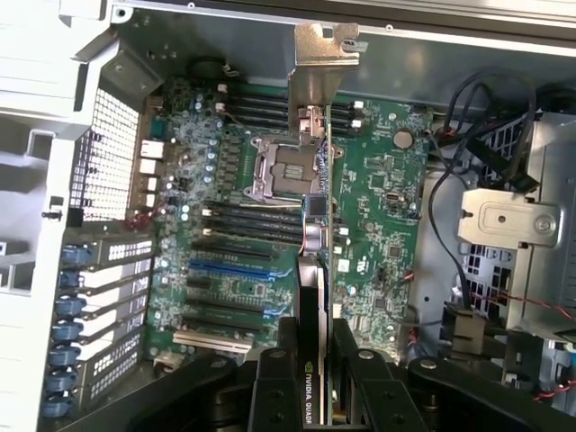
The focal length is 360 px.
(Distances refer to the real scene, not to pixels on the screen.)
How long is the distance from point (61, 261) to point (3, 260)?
0.24m

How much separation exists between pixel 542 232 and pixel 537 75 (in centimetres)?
13.0

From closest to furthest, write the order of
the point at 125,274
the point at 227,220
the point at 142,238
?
the point at 125,274 < the point at 142,238 < the point at 227,220

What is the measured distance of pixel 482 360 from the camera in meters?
0.31

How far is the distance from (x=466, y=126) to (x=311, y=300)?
34.8cm

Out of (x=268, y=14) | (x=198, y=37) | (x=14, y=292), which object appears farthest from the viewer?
(x=14, y=292)

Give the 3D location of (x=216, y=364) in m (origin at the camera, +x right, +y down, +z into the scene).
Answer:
(-0.022, 0.044, 0.107)

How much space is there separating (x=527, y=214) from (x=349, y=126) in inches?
7.30

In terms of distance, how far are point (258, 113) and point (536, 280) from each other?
0.31 m

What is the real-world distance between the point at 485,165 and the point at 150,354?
0.42 meters

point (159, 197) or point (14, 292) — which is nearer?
point (159, 197)

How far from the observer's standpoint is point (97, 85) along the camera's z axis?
26.4 centimetres

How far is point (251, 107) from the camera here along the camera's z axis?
1.283 ft

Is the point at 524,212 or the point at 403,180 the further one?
the point at 403,180

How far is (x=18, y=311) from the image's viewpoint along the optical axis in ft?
1.40

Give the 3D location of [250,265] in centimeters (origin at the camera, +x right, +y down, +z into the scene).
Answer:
(-4.2, 5.1, 39.3)

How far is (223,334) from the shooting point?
0.39 m

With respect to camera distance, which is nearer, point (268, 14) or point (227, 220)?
point (268, 14)

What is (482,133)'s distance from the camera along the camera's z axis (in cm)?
38.3

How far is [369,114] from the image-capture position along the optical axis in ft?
1.27

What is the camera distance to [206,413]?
0.10 meters

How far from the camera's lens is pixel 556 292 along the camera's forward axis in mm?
300

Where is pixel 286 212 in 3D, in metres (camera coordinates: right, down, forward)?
(-0.002, -0.008, 0.389)
